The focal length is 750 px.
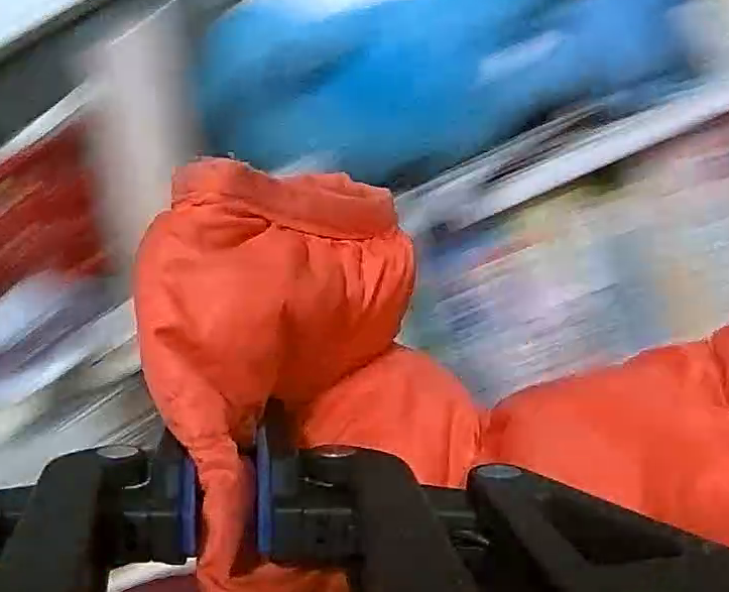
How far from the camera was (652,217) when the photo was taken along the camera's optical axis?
42.1cm

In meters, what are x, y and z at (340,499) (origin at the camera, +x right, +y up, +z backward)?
(-0.003, -0.027, -0.099)

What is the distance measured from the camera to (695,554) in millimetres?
74

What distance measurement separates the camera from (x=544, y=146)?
40.4 cm

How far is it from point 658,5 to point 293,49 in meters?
0.22

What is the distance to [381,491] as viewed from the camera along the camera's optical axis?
9.3 cm

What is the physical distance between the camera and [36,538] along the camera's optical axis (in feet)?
0.24

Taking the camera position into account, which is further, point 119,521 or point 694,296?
point 694,296

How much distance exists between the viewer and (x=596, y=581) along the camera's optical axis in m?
0.07

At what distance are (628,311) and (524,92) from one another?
142 millimetres

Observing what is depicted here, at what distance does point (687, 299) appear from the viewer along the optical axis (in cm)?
43.1

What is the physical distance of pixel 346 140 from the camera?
390mm

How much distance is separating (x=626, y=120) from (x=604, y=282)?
93mm

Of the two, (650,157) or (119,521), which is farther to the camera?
(650,157)

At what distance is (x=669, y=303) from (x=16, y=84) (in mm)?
525

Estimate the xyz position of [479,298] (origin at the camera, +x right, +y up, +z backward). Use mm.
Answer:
(64, -2, -414)

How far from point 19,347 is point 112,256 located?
0.07m

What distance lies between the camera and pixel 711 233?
41.6 centimetres

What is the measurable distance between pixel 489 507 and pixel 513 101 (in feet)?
1.15

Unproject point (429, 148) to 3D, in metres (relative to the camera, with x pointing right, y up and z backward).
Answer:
(0.036, 0.078, -0.400)
